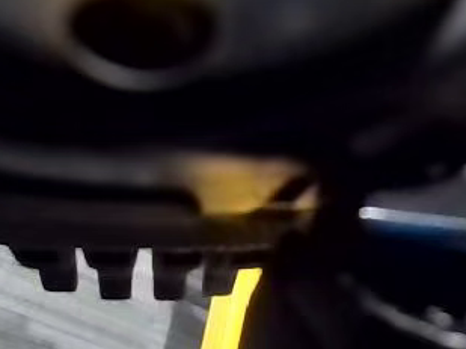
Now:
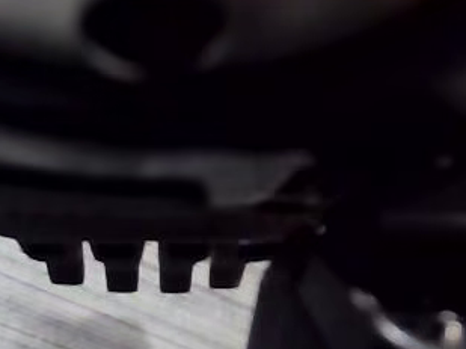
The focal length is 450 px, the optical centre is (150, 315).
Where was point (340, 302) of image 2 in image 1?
on the gripper
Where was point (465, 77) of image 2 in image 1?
on the gripper
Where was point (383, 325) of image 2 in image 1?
on the gripper
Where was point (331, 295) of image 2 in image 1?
on the gripper
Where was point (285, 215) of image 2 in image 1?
on the gripper
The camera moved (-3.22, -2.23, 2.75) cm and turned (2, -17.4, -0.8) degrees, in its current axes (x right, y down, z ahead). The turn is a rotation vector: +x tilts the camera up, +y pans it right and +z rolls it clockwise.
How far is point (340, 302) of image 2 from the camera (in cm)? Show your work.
Same point in image 1: it moves with the camera, so can't triangulate
Depth ≈ 5.2 cm
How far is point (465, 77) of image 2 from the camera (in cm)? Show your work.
Same point in image 1: it moves with the camera, so can't triangulate
Depth ≈ 4.6 cm
